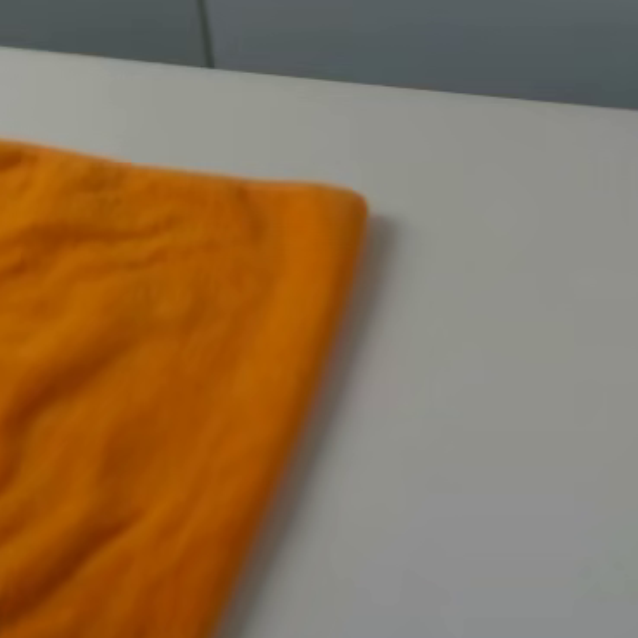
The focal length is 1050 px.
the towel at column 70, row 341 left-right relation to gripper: Left
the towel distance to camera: 0.478 m
